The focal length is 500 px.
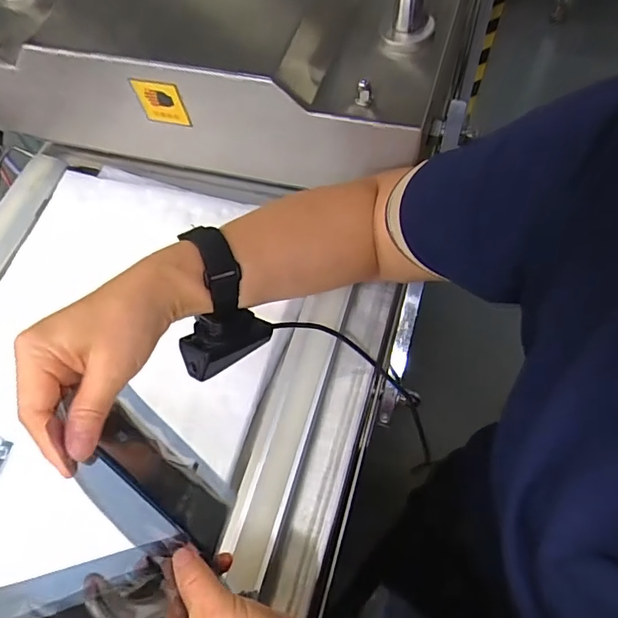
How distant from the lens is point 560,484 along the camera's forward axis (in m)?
0.273

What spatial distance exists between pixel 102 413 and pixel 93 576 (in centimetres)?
8.9

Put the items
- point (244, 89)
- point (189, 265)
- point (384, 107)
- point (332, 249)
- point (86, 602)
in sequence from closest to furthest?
point (86, 602), point (189, 265), point (332, 249), point (244, 89), point (384, 107)

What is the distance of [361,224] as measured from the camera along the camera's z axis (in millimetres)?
385

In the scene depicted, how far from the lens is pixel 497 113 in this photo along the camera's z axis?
1.741 metres

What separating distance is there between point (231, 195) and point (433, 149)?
0.247m

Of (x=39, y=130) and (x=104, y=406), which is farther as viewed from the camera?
(x=39, y=130)

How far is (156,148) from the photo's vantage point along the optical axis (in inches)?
21.15

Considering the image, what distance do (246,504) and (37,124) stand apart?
0.469m

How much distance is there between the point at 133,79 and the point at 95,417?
0.313 m

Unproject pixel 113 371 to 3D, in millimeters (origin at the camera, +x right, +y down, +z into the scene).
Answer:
(-117, 37, 300)

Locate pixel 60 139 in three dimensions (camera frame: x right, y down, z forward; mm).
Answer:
(-284, -194, 572)

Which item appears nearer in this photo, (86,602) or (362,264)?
(86,602)

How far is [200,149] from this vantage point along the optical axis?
50.8 centimetres

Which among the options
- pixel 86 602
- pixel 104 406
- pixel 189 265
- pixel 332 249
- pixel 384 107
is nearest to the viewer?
pixel 86 602

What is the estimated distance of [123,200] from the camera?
0.583 metres

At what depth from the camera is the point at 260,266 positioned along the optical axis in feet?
1.202

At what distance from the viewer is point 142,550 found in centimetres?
30.8

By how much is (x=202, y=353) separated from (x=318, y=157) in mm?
220

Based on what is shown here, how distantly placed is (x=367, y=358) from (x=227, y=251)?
0.185 m

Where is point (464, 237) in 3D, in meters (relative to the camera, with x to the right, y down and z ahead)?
(0.096, -0.044, 0.309)

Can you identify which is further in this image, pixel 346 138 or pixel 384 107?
pixel 384 107

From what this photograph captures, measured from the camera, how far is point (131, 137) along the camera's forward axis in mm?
535
